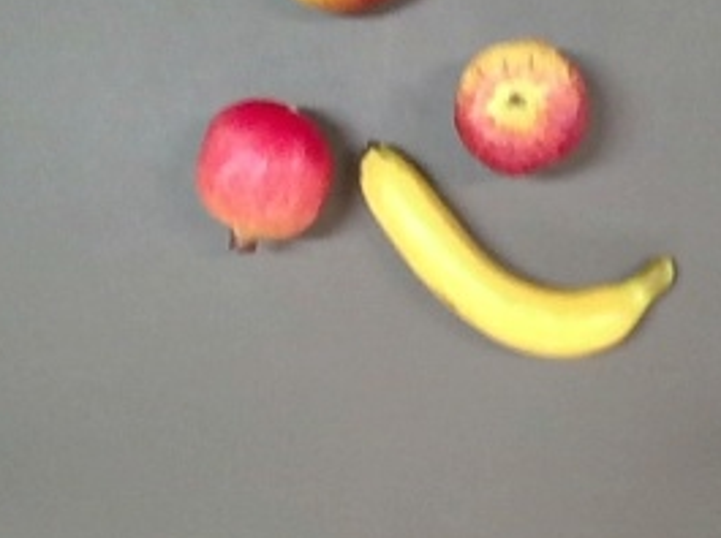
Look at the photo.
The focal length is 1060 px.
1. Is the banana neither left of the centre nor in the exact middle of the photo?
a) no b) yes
b
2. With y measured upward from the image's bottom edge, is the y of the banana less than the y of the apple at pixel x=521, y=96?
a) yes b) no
a
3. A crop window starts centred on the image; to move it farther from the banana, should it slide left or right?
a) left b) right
a
